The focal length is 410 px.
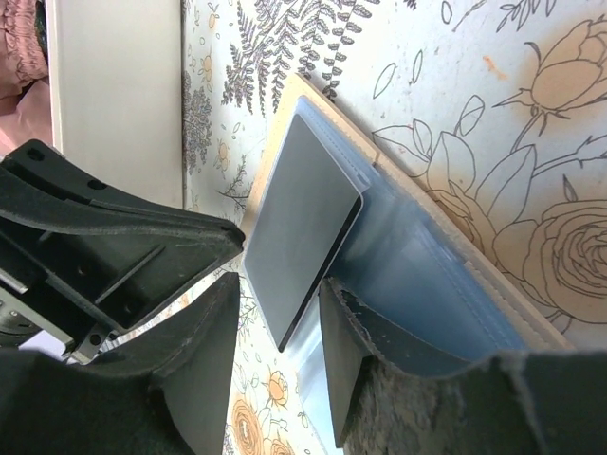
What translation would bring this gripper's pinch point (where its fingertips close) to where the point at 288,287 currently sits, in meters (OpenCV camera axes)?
(0.003, 0.004, 0.016)

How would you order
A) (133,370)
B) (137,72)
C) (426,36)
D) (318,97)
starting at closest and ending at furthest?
(133,370) → (426,36) → (318,97) → (137,72)

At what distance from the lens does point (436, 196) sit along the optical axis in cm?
11.8

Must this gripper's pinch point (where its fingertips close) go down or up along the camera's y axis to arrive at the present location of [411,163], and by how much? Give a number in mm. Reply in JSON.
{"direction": "up", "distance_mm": 39}

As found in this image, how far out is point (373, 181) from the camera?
0.132 m

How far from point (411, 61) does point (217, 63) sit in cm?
15.0

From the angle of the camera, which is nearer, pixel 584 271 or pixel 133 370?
pixel 133 370

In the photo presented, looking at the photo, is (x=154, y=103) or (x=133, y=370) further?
(x=154, y=103)

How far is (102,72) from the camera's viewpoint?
0.252 meters

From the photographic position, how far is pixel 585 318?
8.9 centimetres

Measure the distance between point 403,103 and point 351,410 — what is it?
8.9 cm

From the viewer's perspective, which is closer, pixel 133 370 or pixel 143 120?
pixel 133 370

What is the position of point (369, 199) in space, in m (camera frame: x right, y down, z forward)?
(0.021, -0.009, 0.132)

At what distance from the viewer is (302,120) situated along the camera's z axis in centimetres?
16.0

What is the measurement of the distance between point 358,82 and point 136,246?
12.2 cm

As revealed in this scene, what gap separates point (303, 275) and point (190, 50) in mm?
198

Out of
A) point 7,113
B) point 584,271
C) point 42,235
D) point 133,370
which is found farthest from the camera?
point 7,113

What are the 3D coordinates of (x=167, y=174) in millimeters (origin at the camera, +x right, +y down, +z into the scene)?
(-97, -37, 286)

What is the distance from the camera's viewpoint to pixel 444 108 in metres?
0.115

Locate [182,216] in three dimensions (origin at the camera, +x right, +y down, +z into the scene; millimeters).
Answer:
(-56, -5, 185)

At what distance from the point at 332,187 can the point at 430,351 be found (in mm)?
75

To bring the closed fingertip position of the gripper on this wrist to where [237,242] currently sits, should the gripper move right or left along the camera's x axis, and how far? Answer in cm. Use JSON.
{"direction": "left", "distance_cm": 2.0}

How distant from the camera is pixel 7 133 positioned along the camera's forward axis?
1.524 ft

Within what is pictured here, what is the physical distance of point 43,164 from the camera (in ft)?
0.629

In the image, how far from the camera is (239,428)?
9.47 inches

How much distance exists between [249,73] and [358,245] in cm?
11.9

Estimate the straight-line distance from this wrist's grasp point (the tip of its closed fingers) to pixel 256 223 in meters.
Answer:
0.048
